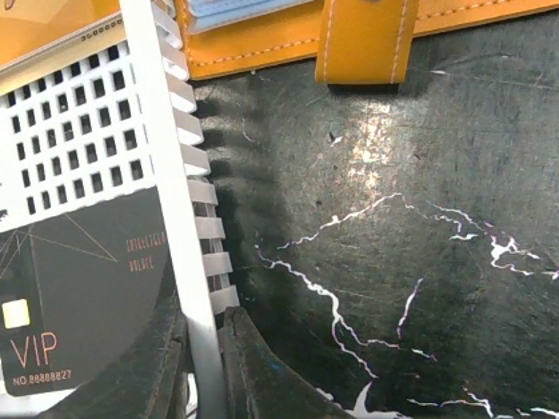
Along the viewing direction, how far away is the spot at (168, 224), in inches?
5.5 inches
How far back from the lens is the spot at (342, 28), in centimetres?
13.3 centimetres
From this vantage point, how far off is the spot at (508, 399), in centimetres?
14.7 centimetres
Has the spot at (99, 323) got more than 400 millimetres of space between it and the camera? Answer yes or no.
no
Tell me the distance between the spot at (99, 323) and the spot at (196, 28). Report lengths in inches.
3.6 inches
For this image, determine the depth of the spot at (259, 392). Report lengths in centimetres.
8.5 centimetres
